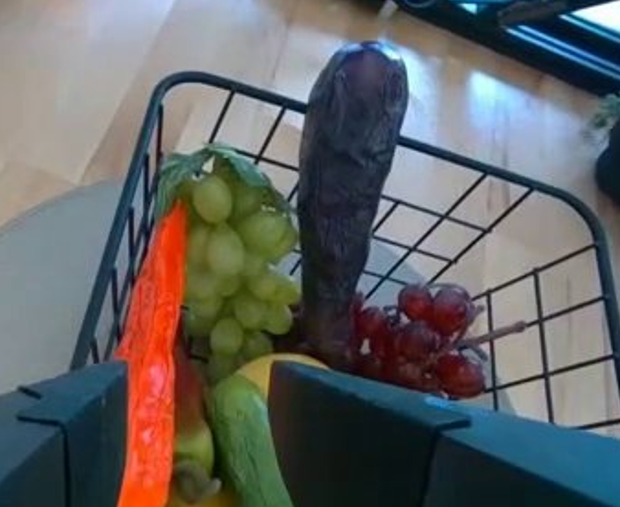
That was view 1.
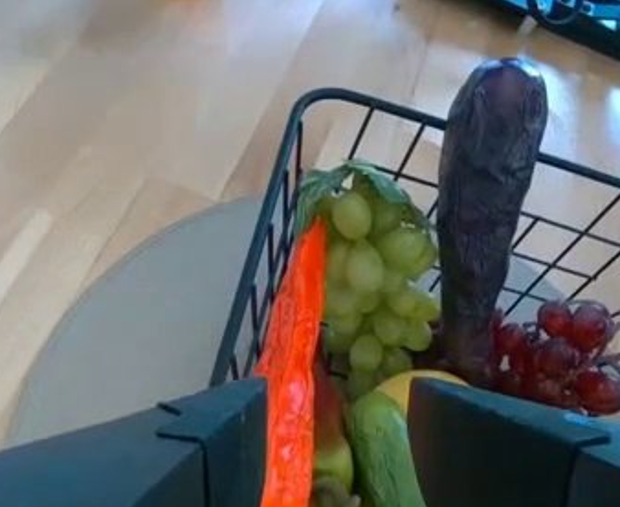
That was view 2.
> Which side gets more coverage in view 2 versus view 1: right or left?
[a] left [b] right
a
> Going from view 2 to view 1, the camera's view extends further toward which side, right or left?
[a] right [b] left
a
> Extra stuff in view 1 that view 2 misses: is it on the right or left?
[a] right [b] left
a
